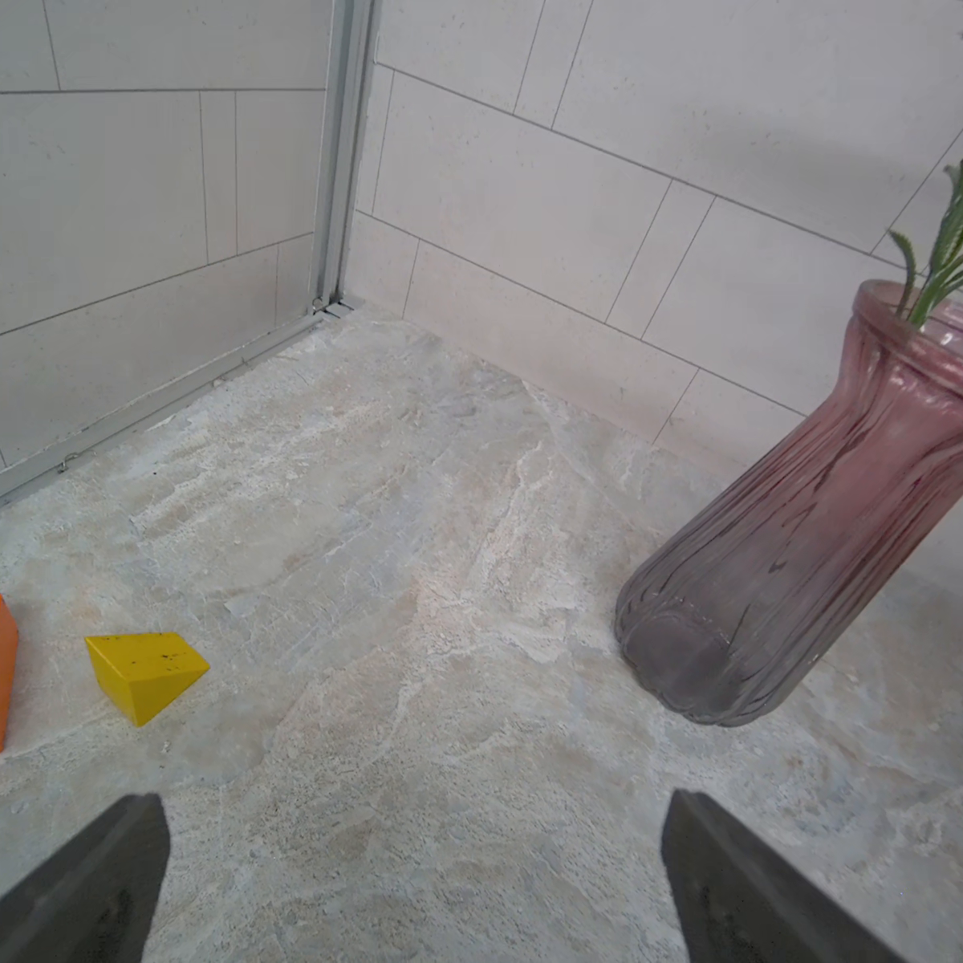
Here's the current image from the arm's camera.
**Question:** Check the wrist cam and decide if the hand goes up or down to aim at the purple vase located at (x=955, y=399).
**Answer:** up

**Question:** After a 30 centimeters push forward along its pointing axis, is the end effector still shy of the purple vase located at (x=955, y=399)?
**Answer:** No

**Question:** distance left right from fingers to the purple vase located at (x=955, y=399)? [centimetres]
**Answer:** right 19.0

